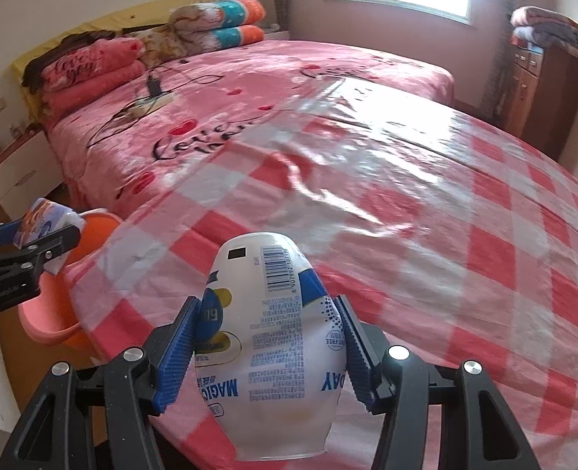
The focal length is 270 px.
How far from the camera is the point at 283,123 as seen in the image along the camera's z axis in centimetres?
33.7

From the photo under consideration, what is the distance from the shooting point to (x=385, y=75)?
2.734 ft

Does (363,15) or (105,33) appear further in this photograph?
(363,15)

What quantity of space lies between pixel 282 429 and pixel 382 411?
37 mm

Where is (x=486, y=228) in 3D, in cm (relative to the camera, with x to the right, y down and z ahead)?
(19.2, -0.6, 20.6)

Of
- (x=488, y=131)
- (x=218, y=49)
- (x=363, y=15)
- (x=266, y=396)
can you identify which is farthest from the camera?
(x=363, y=15)

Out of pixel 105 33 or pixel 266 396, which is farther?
pixel 105 33

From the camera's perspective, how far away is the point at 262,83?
784mm

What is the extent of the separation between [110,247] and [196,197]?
9.9 centimetres

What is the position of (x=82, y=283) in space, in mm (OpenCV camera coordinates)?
(-184, 45, 183)

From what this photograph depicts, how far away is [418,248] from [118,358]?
208 millimetres

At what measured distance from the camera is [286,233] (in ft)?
0.699

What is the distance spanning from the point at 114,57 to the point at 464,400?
5.670ft

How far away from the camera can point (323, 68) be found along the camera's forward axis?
888 millimetres

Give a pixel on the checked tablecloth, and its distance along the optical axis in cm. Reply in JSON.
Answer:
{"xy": [441, 229], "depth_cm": 20.8}

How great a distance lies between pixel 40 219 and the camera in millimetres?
141

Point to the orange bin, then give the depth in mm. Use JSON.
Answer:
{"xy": [51, 320], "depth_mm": 278}

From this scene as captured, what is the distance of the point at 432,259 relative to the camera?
0.622ft

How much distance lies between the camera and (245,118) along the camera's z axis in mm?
593

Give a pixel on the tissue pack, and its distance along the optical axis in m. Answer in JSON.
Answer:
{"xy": [43, 218], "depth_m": 0.141}
